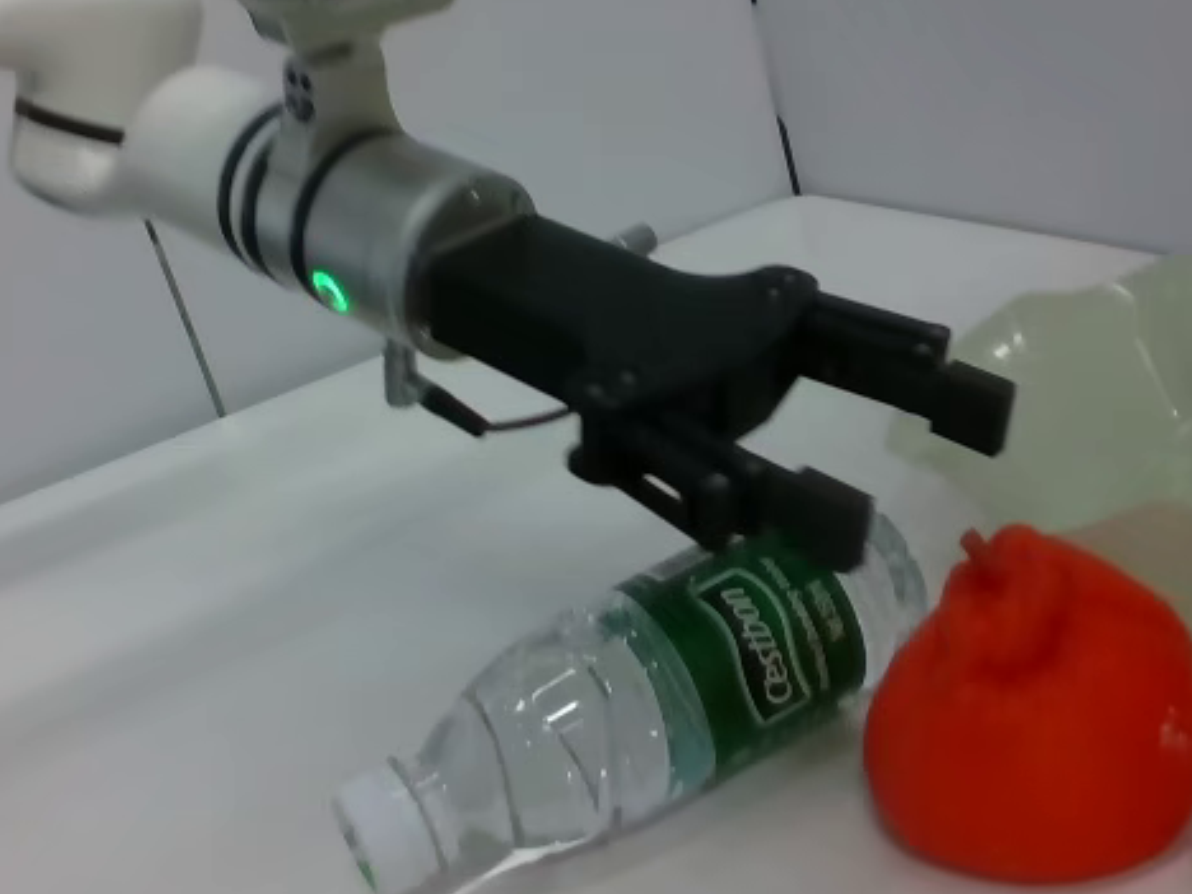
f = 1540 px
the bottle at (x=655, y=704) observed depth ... 41.2 centimeters.
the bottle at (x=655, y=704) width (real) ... 5.8 centimeters.
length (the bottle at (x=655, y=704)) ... 18.0 centimeters.
